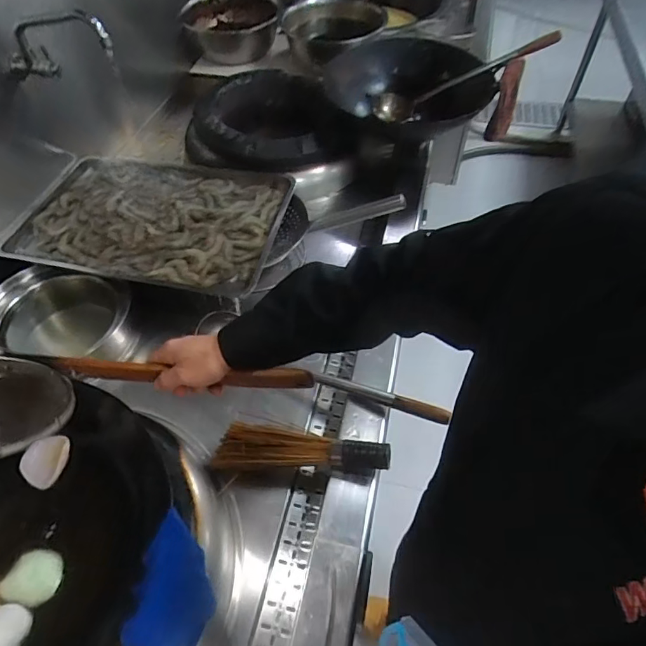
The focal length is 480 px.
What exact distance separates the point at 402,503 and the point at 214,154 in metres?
1.152

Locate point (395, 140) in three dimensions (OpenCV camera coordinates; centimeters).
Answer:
(19.6, -49.6, 130.4)

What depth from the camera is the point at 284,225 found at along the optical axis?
3.676 ft

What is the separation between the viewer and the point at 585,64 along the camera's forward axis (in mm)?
2150

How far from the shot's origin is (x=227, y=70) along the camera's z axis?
5.762 feet

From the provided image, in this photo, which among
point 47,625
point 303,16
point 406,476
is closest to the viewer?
point 47,625

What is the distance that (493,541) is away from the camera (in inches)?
20.02

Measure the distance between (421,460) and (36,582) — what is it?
3.523 feet

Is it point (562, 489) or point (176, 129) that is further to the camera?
point (176, 129)

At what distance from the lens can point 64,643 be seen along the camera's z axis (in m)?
0.568

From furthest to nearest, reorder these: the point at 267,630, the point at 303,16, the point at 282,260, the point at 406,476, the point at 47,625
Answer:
the point at 303,16
the point at 406,476
the point at 282,260
the point at 267,630
the point at 47,625

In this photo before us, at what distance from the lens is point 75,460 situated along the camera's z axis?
69.5cm

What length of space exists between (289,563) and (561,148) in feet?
8.178

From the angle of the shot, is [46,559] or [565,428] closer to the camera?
[565,428]

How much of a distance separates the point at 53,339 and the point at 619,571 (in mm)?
1058

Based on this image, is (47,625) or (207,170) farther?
(207,170)

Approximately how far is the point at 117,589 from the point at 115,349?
0.524 m

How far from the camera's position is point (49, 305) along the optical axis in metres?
1.021

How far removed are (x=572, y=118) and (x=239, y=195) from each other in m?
2.028

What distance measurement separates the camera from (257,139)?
3.934 ft

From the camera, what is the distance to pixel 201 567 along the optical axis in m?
0.594

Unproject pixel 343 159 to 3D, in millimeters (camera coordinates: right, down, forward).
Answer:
(56, -437, 1285)

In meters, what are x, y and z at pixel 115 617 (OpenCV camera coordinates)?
(-0.260, 0.368, 0.587)
